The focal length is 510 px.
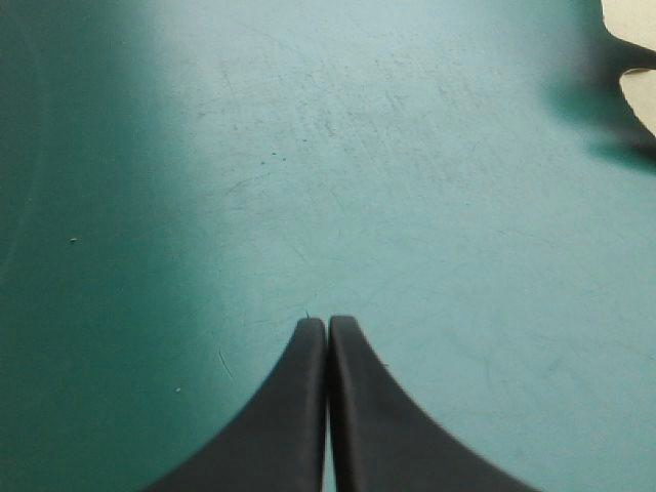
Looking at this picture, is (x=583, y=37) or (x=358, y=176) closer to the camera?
(x=358, y=176)

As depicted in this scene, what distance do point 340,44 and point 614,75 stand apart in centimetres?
26.0

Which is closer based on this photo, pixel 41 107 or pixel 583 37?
pixel 41 107

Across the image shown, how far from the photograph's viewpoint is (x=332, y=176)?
379 mm

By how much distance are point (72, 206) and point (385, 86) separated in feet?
0.906

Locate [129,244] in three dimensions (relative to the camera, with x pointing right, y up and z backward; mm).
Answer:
(-126, -15, -330)

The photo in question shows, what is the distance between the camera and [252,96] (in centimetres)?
44.0

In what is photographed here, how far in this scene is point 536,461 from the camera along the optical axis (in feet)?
0.823

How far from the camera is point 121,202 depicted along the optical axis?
35.3 centimetres

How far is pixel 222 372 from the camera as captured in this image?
0.276m

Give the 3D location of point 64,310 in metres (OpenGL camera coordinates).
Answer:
(-0.151, -0.052, -0.298)

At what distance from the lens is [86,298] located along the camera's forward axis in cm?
30.3

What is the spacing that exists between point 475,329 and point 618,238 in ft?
0.438

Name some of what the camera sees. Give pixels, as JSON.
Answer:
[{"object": "box", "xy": [630, 27]}]

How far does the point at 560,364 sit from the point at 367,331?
10.8 centimetres

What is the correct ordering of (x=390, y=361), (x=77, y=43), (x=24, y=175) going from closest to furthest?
(x=390, y=361) → (x=24, y=175) → (x=77, y=43)

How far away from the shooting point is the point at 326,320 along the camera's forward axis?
29.8cm

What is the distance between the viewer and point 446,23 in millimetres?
536
